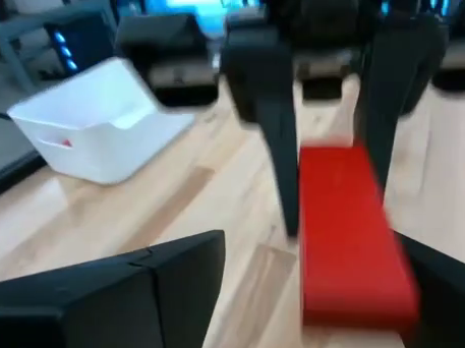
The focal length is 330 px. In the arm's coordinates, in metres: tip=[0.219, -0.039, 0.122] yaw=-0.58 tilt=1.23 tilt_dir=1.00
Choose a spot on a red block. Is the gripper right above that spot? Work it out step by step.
Red block: at (359, 288)
Going straight down, the gripper lands at: (297, 244)
Gap right in the image ≈ 0.011 m
Gap up in the image ≈ -0.030 m
Image right, in the arm's axes = (cos(yaw), sin(yaw)) = (cos(-0.58), sin(-0.58)) = (0.836, -0.548)
Image up, in the arm's axes = (-sin(yaw), cos(yaw)) = (0.548, 0.836)
Move = gap right * image right + gap up * image up = 0.011 * (0.836, -0.548) + (-0.030) * (0.548, 0.836) = (-0.007, -0.031) m
Target = tip + move = (0.219, -0.039) + (-0.007, -0.031) = (0.212, -0.070) m
Distance to move = sqrt((-0.007)^2 + (-0.031)^2) = 0.032 m
Lined up (within 0.02 m)? 0.032 >= 0.02, so no
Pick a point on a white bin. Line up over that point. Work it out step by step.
White bin: at (119, 131)
Going straight down, the gripper lands at: (297, 244)
Gap right in the image ≈ -0.179 m
Gap up in the image ≈ 0.248 m
Image right, in the arm's axes = (cos(yaw), sin(yaw)) = (cos(-0.58), sin(-0.58)) = (0.836, -0.548)
Image up, in the arm's axes = (-sin(yaw), cos(yaw)) = (0.548, 0.836)
Move = gap right * image right + gap up * image up = -0.179 * (0.836, -0.548) + 0.248 * (0.548, 0.836) = (-0.014, 0.305) m
Target = tip + move = (0.219, -0.039) + (-0.014, 0.305) = (0.205, 0.266) m
Distance to move = sqrt((-0.014)^2 + 0.305^2) = 0.305 m
Lined up to begin with (within 0.02 m)? 0.305 >= 0.02, so no
